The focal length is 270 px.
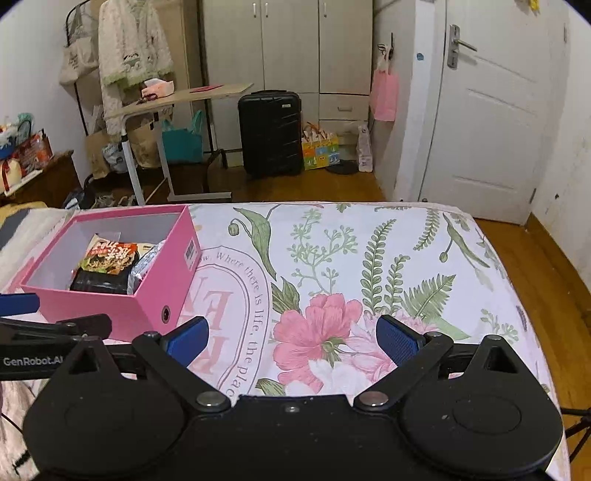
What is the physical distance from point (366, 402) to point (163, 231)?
0.491 metres

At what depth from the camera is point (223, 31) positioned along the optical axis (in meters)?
1.217

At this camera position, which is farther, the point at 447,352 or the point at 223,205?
the point at 223,205

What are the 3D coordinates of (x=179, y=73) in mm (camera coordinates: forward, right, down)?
(1418, -744, -1213)

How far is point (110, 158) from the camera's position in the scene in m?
1.436

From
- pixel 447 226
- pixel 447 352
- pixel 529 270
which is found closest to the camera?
pixel 447 352

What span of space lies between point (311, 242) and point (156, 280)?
289mm

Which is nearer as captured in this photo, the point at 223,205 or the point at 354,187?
the point at 223,205

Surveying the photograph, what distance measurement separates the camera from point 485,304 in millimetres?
370

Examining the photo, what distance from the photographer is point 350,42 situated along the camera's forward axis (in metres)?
1.310

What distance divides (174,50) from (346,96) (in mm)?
1178

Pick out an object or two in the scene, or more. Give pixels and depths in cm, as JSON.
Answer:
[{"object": "box", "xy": [159, 292], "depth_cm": 33.5}]

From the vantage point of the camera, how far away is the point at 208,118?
1.410 m

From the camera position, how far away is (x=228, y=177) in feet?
5.628

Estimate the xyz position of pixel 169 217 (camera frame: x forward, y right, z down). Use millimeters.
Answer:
(447, -214, -70)

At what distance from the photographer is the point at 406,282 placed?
42.5 centimetres

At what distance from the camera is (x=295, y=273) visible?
1.485 feet

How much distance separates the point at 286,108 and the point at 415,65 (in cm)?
76.3
